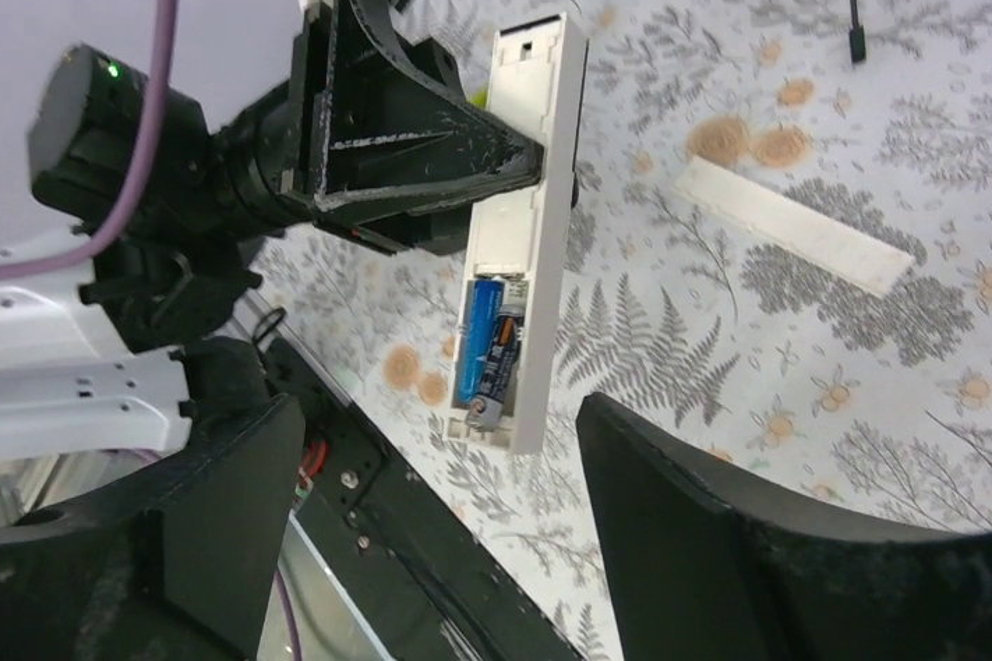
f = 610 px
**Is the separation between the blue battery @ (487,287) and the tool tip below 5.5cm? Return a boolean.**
False

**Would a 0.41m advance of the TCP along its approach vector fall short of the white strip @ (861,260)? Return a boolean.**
False

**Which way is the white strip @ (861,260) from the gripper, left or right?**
Right.

